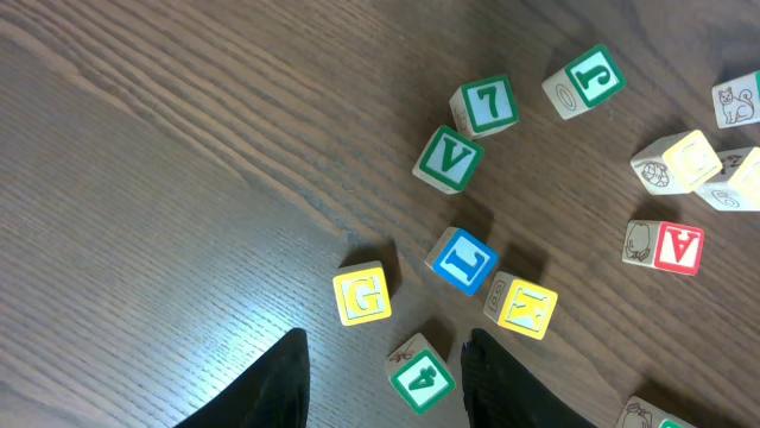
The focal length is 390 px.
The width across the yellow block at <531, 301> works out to 2.9 cm.
